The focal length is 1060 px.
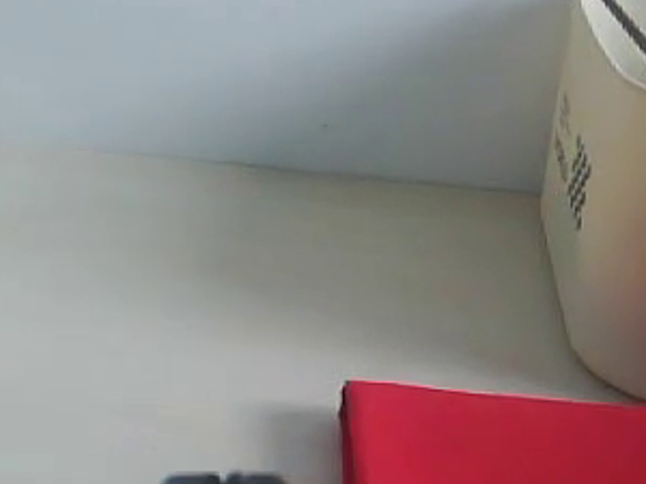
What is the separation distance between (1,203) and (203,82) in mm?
146

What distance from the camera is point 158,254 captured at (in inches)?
22.32

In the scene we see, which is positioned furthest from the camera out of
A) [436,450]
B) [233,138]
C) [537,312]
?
[233,138]

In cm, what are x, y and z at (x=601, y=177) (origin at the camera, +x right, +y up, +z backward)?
(12.3, 2.9, -48.9)

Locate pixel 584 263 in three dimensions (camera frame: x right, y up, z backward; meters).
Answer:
(0.121, -0.010, -0.507)

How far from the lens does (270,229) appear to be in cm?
60.7

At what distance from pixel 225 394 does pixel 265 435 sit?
3.3cm

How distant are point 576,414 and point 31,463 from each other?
0.219 meters

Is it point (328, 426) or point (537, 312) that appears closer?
point (328, 426)

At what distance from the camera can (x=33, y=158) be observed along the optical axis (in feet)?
2.182

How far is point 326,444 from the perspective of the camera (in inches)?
17.31

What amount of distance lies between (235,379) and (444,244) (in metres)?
0.184

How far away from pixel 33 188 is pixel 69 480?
0.873 ft

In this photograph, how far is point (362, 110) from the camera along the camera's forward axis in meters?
0.660

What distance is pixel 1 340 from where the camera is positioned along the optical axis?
0.481 m

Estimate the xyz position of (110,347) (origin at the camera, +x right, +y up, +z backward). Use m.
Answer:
(-0.099, -0.049, -0.485)

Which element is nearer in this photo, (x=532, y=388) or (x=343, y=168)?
(x=532, y=388)

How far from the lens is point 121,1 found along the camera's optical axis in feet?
2.075

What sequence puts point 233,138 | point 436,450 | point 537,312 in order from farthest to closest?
point 233,138, point 537,312, point 436,450

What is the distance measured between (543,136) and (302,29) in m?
0.161

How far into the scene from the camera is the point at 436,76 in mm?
647

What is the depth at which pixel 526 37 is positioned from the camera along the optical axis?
63.4 centimetres

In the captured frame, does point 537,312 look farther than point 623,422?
Yes
